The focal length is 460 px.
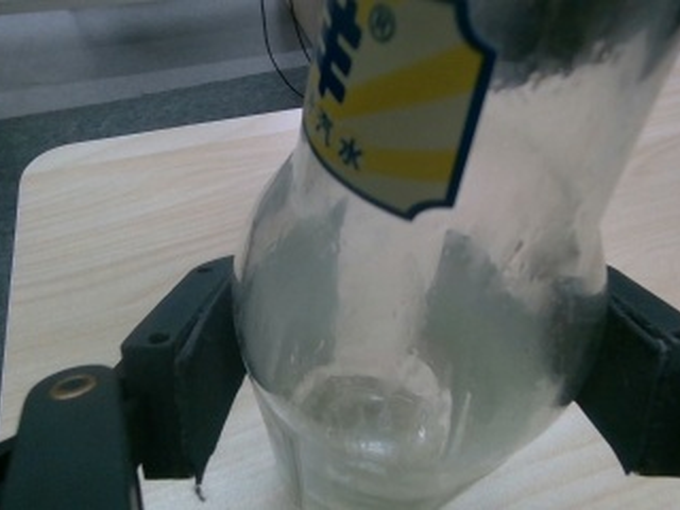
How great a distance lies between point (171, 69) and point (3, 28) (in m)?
0.412

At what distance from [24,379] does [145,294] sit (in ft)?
0.175

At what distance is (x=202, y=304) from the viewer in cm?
7.9

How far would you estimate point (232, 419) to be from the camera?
6.89 inches

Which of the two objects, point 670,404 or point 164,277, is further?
point 164,277

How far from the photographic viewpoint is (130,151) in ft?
0.837

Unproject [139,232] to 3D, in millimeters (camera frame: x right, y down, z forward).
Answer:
(-97, -11, 223)

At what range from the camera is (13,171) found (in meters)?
1.020

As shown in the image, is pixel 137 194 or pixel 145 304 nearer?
pixel 145 304

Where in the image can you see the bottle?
(423,319)

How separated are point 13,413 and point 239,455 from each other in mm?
84

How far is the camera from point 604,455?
6.92 inches

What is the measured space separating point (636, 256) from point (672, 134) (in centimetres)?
12.4

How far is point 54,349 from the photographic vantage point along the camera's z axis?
0.608 ft

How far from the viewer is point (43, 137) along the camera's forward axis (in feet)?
3.578

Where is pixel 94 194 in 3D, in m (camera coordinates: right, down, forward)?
(-0.124, -0.031, 0.234)

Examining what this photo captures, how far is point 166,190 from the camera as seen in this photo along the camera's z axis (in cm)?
24.0
